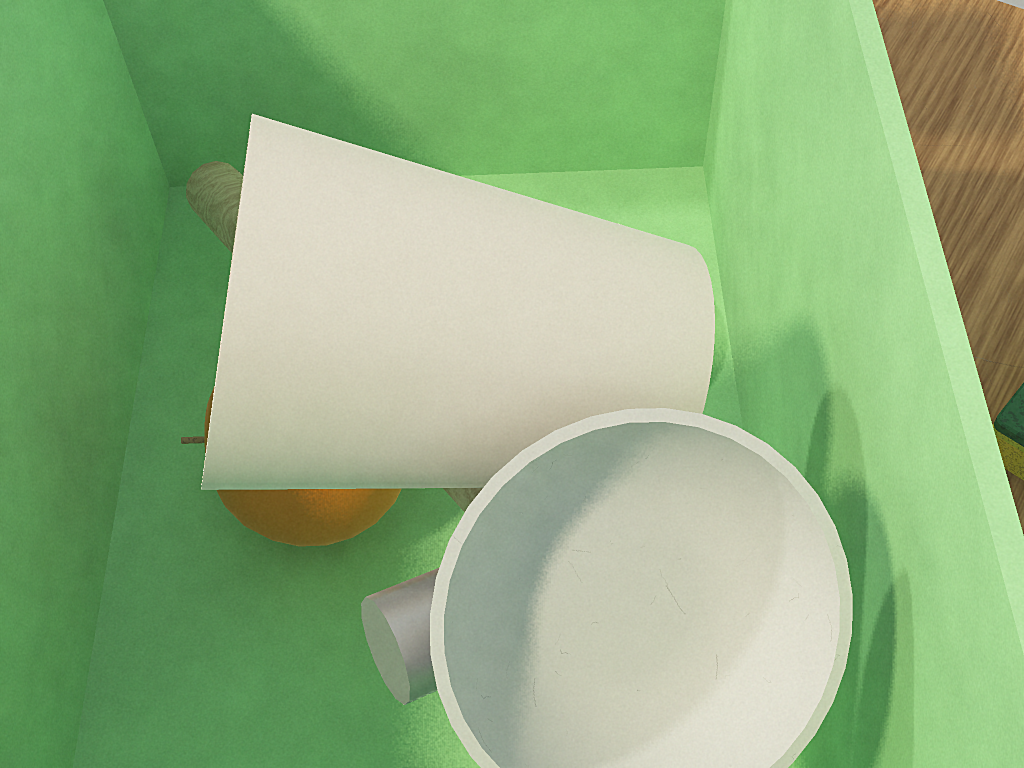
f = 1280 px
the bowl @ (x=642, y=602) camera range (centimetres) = 30.5
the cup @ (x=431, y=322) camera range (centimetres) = 28.0
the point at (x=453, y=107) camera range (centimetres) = 56.1
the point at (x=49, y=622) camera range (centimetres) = 42.7
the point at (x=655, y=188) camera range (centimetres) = 58.8
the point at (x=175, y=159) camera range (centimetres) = 58.2
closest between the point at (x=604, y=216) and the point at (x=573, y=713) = point at (x=573, y=713)
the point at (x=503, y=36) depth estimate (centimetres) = 52.9
